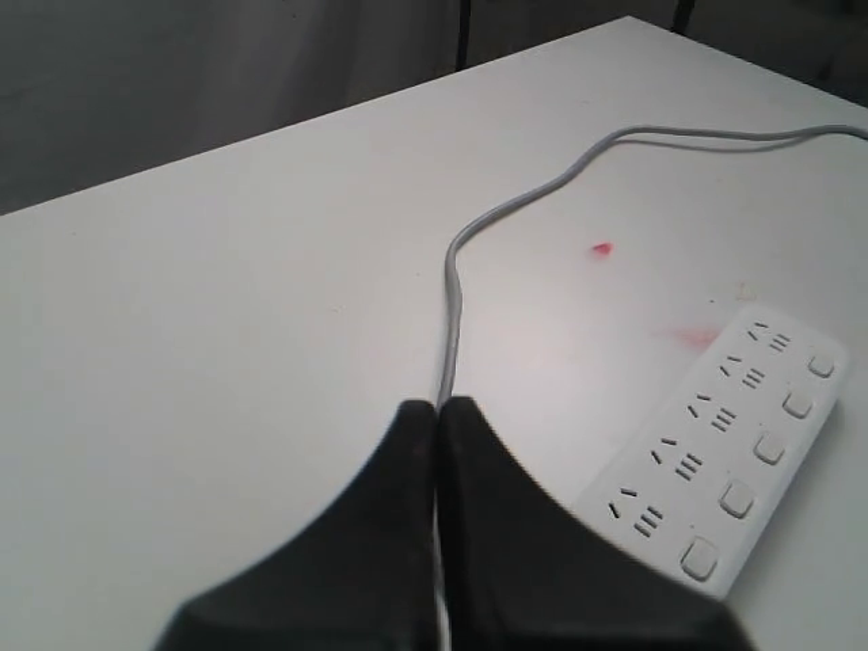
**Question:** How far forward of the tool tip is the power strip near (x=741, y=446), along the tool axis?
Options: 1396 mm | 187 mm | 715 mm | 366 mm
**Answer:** 187 mm

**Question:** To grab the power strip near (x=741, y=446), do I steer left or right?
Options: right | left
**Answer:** right

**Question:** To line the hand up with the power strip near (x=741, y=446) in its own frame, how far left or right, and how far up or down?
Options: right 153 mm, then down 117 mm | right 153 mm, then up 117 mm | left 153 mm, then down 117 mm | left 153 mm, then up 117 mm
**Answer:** right 153 mm, then down 117 mm

